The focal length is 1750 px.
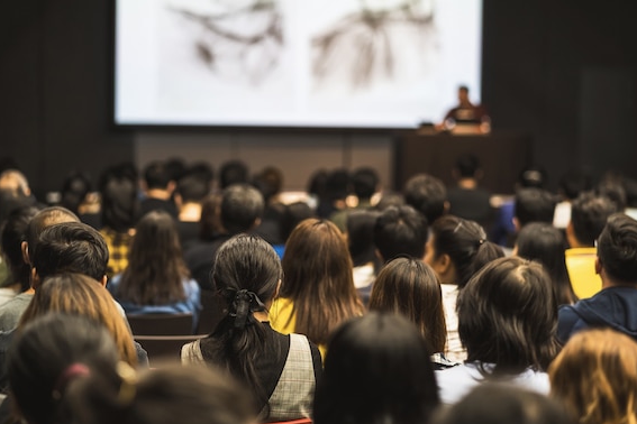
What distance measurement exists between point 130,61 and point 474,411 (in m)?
17.3

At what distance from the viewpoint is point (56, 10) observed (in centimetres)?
1973

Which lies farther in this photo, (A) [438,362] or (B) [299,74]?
(B) [299,74]

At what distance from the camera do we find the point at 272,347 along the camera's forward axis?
16.4 feet

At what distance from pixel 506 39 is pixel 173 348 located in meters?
15.9

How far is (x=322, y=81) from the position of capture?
20272mm

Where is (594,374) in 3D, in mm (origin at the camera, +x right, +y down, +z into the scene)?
(561, 329, 3547)

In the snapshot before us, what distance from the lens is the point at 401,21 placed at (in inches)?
802

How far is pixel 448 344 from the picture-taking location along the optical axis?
242 inches

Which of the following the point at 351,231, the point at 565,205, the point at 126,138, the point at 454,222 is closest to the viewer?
the point at 454,222

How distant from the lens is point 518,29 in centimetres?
2164

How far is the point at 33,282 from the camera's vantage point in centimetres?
550

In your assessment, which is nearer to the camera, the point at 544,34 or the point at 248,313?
the point at 248,313

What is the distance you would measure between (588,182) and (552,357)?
982 cm

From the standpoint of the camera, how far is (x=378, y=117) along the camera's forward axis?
2045 cm

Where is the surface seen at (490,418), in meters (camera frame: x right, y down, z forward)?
(0.24, 0.29, 2.43)

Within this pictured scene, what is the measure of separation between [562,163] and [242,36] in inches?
187

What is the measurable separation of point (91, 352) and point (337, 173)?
33.7 feet

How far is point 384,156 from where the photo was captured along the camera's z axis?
21150 mm

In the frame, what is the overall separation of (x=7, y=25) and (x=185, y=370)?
17.7m

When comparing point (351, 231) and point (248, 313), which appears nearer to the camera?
point (248, 313)

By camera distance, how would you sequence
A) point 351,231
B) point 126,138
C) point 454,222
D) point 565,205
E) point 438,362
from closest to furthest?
point 438,362
point 454,222
point 351,231
point 565,205
point 126,138

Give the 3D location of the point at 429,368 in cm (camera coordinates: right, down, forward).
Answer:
(21, 29, 324)
